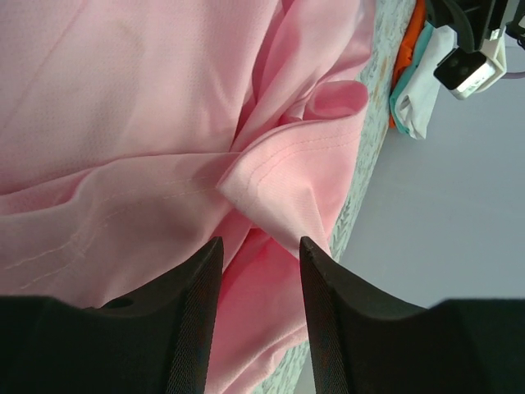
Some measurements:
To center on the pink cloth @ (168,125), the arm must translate left.
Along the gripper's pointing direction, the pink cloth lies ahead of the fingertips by 36 millimeters.
